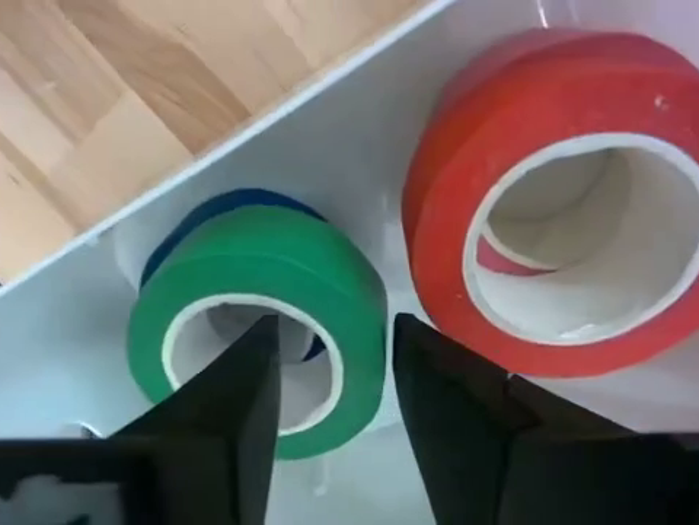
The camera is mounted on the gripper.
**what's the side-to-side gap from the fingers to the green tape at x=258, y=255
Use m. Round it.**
0.02 m left.

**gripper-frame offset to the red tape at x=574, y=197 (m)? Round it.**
0.06 m right, 0.03 m up, 0.03 m forward.

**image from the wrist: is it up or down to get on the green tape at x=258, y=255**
Up.

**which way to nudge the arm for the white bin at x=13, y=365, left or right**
Left.

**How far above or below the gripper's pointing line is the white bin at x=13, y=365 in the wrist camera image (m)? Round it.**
0.01 m down.

